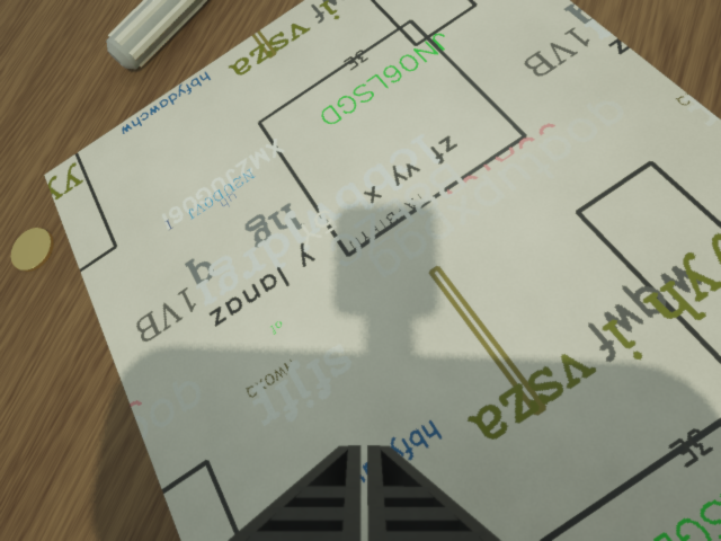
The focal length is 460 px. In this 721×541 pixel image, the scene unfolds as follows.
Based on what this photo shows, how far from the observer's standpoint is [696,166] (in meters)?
0.140

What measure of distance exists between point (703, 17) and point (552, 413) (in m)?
0.144

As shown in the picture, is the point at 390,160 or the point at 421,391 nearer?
the point at 421,391

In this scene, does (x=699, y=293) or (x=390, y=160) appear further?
(x=390, y=160)

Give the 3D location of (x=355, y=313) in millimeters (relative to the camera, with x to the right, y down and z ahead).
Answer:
(-2, 14, 148)

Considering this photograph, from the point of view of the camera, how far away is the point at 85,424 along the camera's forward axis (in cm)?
15.6

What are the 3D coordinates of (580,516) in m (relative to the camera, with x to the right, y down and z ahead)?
(0.057, 0.064, 0.118)

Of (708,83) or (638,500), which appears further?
(708,83)

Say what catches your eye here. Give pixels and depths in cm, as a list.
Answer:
- coin (32, 249): 18.2 cm

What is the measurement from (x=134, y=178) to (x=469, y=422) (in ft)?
0.515

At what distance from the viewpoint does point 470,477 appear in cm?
12.6

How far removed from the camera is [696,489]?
115 millimetres

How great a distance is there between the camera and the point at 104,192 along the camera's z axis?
186 mm

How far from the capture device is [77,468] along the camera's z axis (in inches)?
5.95

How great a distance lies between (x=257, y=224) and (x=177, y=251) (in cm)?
3.2

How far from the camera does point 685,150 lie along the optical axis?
0.466ft

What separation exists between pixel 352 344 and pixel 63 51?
0.206m

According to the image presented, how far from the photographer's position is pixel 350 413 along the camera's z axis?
0.453ft
